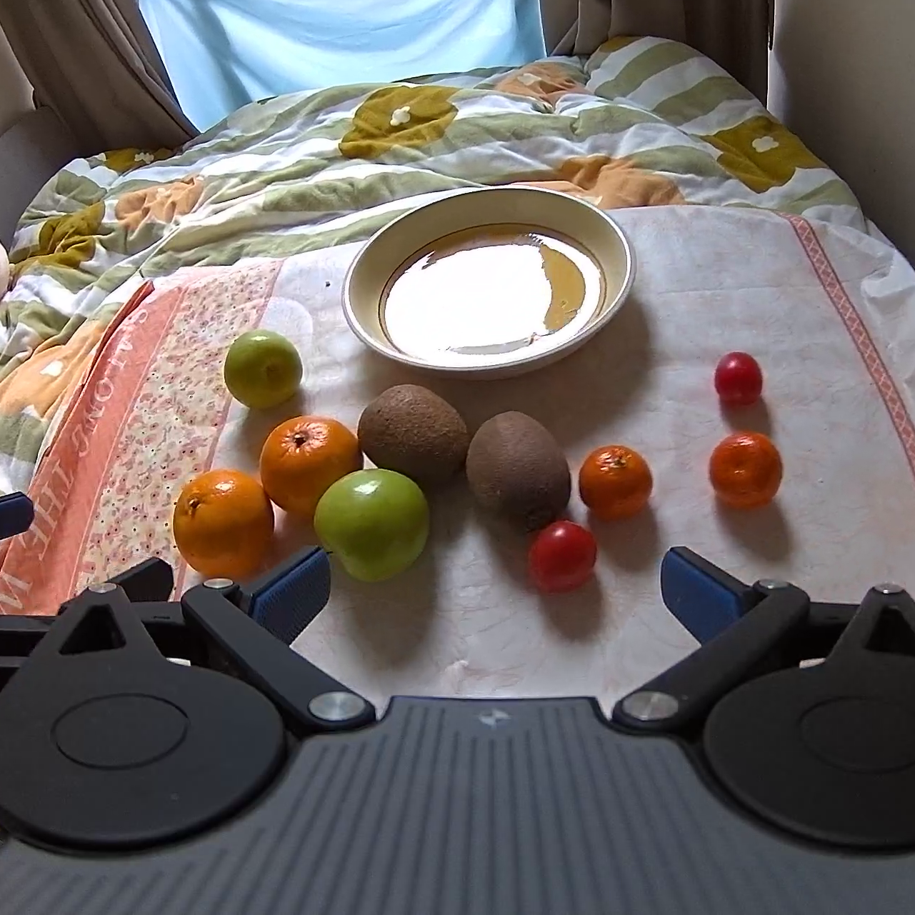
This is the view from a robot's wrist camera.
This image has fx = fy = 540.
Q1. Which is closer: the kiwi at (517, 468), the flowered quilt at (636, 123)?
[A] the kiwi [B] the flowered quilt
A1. [A]

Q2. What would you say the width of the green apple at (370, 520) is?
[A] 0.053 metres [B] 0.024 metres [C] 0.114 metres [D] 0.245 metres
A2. [A]

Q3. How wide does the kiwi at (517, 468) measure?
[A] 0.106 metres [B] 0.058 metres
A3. [B]

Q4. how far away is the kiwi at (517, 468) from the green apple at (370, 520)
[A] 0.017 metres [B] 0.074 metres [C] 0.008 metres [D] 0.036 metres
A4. [B]

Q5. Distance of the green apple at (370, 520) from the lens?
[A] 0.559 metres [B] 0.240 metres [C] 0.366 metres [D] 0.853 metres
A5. [B]

